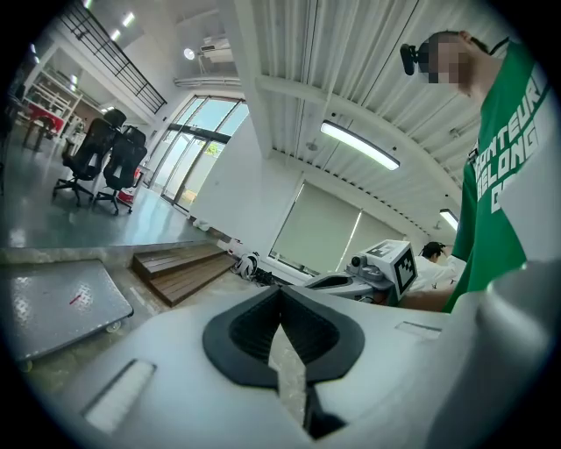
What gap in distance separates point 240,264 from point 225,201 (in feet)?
5.273

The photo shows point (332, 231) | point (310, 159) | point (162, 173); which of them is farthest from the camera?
point (162, 173)

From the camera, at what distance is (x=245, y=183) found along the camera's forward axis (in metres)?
3.099

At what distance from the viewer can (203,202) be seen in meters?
3.088

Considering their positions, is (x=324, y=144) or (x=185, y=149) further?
(x=185, y=149)

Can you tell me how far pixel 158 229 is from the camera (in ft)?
5.203

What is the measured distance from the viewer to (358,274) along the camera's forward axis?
0.202 metres

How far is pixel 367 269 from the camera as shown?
0.185m

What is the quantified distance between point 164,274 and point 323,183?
11.111ft

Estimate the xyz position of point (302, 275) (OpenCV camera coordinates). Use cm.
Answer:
(53.6, 122.6, 293.6)

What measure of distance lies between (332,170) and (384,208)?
1.758 metres

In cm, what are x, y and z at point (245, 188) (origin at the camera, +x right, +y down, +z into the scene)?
(-82.0, -85.1, 309.2)

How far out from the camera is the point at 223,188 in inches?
122.05

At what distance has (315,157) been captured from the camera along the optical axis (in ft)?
8.761

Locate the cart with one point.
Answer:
[53, 302]

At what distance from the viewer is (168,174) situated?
138.96 inches

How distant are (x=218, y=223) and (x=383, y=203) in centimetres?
425.1

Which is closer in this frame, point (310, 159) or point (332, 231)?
point (310, 159)
